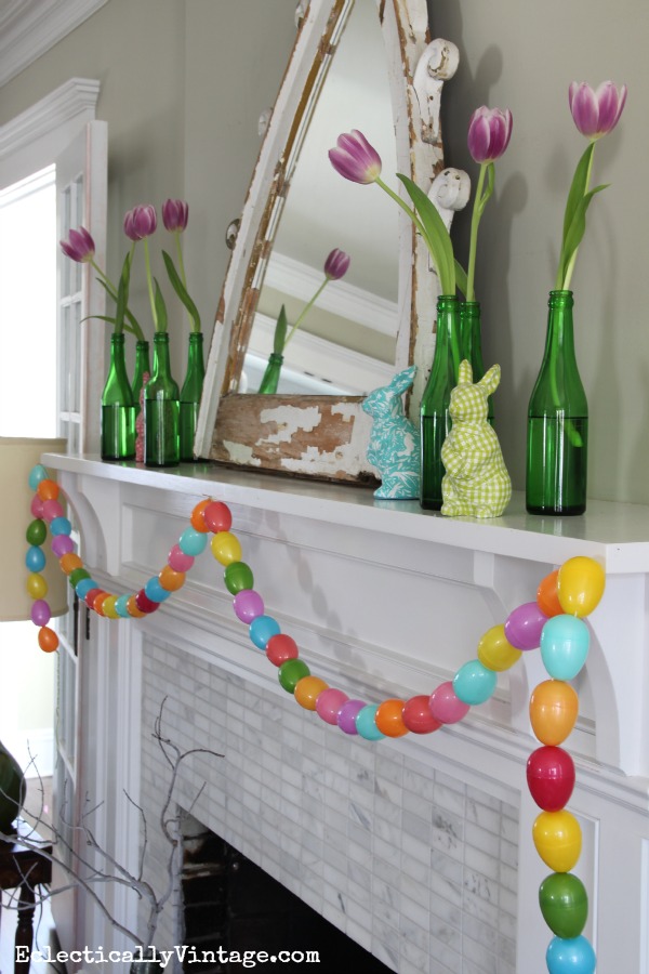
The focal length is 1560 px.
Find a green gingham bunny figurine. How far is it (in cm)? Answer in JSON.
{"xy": [474, 451], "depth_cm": 155.2}
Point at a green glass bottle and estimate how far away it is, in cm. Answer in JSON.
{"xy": [558, 421], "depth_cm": 156.8}
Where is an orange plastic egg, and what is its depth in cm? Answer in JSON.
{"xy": [553, 711], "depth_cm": 138.1}
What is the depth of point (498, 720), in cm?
162.9
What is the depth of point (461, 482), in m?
1.555
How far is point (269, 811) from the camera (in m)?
2.192
